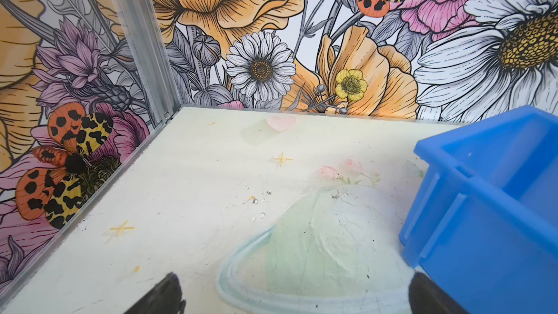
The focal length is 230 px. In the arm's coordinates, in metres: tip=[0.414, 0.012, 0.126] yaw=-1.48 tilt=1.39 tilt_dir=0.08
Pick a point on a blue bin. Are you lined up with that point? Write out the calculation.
Blue bin: pixel (519, 230)
Spot straight below the gripper: below the image
Error right in the image: about 0.124 m
Error up in the image: about 0.033 m
Image right, in the arm's axes = (cos(yaw), sin(yaw)) = (cos(-1.48), sin(-1.48)) = (0.091, -0.996)
Image up, in the arm's axes = (-sin(yaw), cos(yaw)) = (0.996, 0.091)
Move = error right * image right + error up * image up = 0.124 * (0.091, -0.996) + 0.033 * (0.996, 0.091) = (0.044, -0.121) m
New position = tip + move = (0.414, 0.012) + (0.044, -0.121) = (0.458, -0.109) m
Distance to move = sqrt(0.044^2 + (-0.121)^2) = 0.129 m
Lined up (within 0.02 m)? 0.129 >= 0.02, so no
